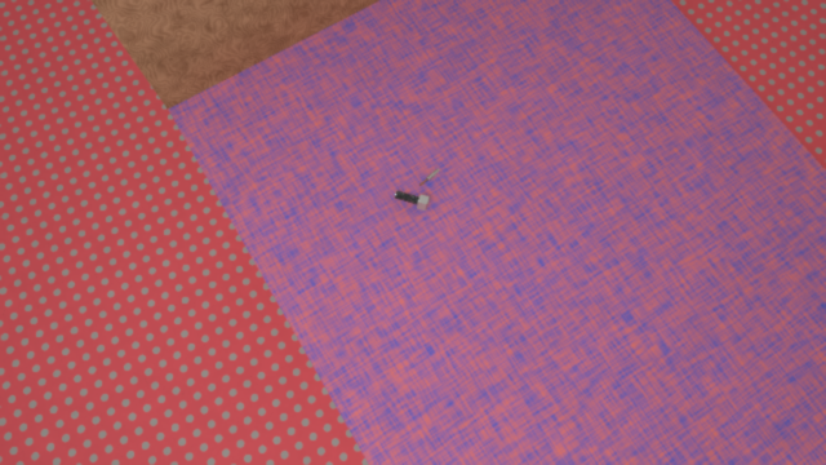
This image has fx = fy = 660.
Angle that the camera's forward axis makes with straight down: 19 degrees
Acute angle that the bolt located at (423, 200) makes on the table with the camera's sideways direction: 17 degrees
